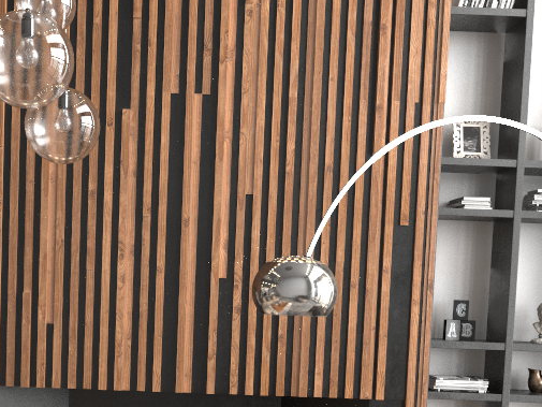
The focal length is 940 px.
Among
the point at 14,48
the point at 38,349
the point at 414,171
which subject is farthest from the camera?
the point at 414,171

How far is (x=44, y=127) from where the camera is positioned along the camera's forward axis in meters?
2.91

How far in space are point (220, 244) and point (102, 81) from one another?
108 cm

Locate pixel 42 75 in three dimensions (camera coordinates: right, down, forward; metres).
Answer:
(-0.56, -0.31, 2.32)

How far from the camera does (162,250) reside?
5081 mm

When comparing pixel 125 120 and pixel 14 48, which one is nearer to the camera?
pixel 14 48

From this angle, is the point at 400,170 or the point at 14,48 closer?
the point at 14,48

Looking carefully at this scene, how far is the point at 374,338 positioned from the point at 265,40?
5.58ft

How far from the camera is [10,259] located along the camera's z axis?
5.01 meters

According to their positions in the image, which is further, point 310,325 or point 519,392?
point 519,392

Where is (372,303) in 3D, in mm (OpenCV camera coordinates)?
(555, 545, 5180)

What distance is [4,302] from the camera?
500 centimetres

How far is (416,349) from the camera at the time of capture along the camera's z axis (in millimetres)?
5202

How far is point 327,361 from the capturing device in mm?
5146

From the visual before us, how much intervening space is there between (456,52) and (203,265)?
2014mm

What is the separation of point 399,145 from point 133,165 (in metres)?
1.44

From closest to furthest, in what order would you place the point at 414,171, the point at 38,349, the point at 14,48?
the point at 14,48, the point at 38,349, the point at 414,171

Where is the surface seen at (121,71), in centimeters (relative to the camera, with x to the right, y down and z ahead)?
(-80, -70, 517)

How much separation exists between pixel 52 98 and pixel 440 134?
3252mm

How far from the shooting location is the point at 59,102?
293cm

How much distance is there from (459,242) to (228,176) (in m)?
1.53

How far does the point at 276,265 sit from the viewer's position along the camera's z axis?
3463 mm

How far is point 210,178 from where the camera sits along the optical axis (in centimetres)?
517
